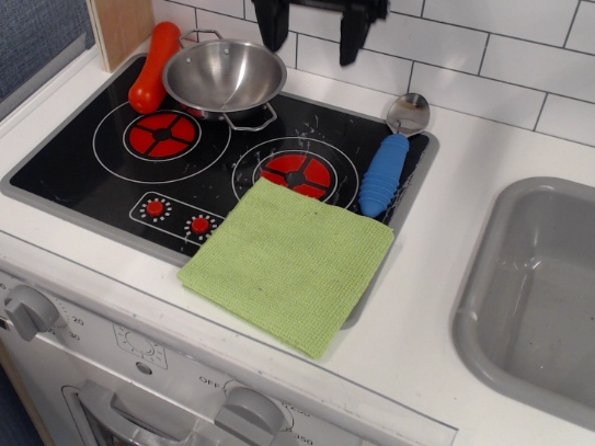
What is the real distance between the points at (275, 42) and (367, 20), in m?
0.07
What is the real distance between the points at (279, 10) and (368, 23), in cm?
6.8
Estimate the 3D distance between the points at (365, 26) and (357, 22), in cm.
0.7
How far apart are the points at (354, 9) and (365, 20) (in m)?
0.01
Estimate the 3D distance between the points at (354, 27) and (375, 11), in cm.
1.7
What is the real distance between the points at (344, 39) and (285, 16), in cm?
5.8
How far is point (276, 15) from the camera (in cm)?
47.0
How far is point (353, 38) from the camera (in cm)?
45.0
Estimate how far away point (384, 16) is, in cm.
43.9
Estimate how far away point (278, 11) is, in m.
0.48
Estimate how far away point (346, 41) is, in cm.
45.3
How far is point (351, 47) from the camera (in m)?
0.46
